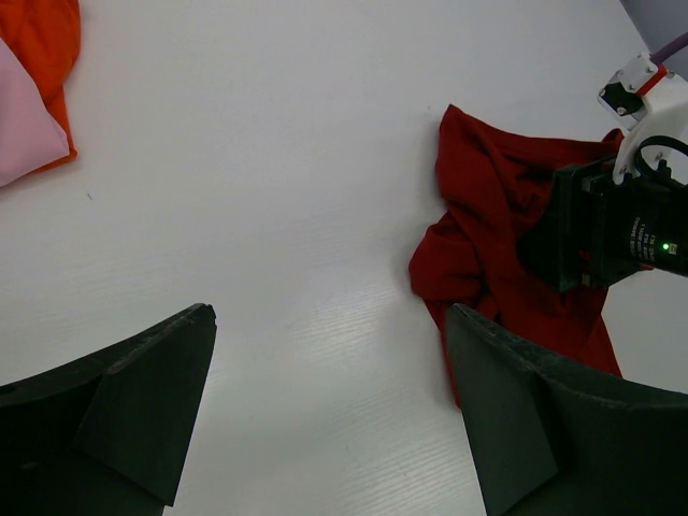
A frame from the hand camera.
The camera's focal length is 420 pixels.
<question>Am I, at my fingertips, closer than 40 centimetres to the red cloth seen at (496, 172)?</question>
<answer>yes</answer>
